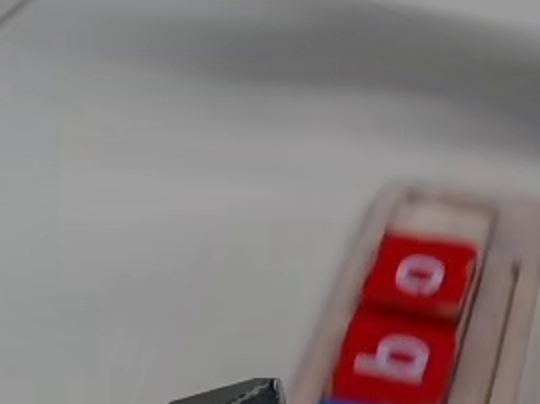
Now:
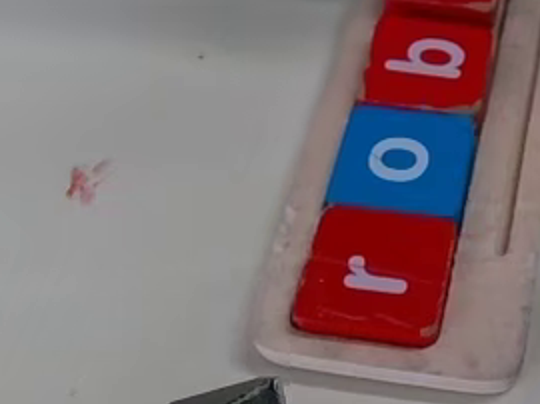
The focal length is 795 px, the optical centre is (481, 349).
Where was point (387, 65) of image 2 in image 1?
[355, 364]
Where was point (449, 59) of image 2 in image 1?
[413, 359]
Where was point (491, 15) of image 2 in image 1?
[456, 316]
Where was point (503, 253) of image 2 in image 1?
out of view
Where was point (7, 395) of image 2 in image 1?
out of view
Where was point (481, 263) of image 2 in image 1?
out of view
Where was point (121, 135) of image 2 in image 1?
out of view
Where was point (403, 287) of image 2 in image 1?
out of view
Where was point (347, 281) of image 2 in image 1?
out of view
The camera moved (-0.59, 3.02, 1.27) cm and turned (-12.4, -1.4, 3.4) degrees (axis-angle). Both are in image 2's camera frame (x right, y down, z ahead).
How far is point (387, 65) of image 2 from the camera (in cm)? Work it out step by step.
Same point in image 1: (355, 364)
Lens distortion: small
Without the rotation = (355, 364) rotated by (12.4, 1.4, -3.4) degrees = (369, 197)
Disparity in y = 197 - 65 = 132 px
Pixels from centre = 197 - 349 = -152 px
Depth = (focal length * move down - pixels from centre * move ahead) / disparity = (795 * 3.02 - (-152) * 1.27) / 132 = (2400.9 - (-193.04)) / 132 = 2593.94 / 132 = 19.7 cm
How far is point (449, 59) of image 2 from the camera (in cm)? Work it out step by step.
Same point in image 1: (413, 359)
Lens distortion: small
Without the rotation = (413, 359) rotated by (12.4, 1.4, -3.4) degrees = (427, 188)
Disparity in y = 188 - 59 = 129 px
Pixels from centre = 188 - 349 = -161 px
Depth = (focal length * move down - pixels from centre * move ahead) / disparity = (795 * 3.02 - (-161) * 1.27) / 129 = (2400.9 - (-204.47)) / 129 = 2605.37 / 129 = 20.2 cm
